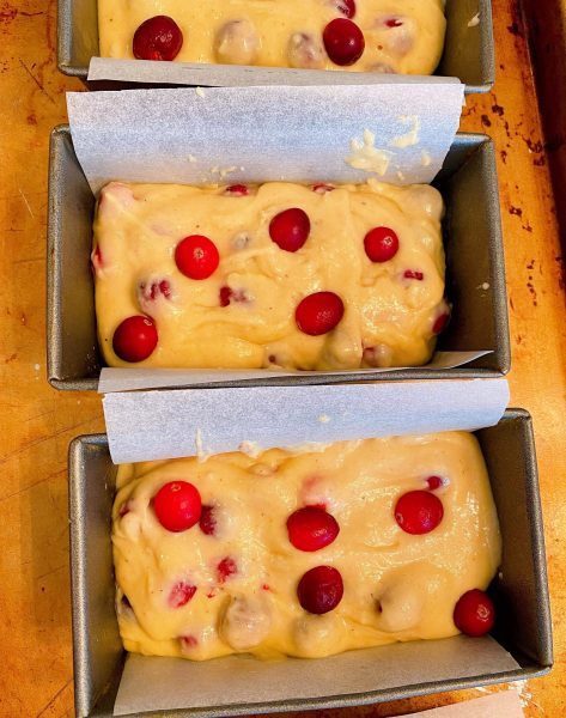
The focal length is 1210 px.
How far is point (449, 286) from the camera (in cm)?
42.2
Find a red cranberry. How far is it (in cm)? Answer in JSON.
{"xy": [311, 528], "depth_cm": 38.5}
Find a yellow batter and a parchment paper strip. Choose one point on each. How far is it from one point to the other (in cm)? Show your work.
Yellow batter: pixel (274, 569), depth ≈ 38.9 cm
Parchment paper strip: pixel (290, 415), depth ≈ 38.3 cm
Gap across the image ≈ 5.0 cm
Depth gap = 38.9 - 38.3 = 0.6 cm
Straight-line distance = √(gap across the image² + depth gap²) = √(5.0² + 0.6²) = 5.0 cm
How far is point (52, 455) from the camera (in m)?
0.419
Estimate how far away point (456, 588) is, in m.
0.392
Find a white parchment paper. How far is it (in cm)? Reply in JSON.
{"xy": [300, 675], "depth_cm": 37.6}
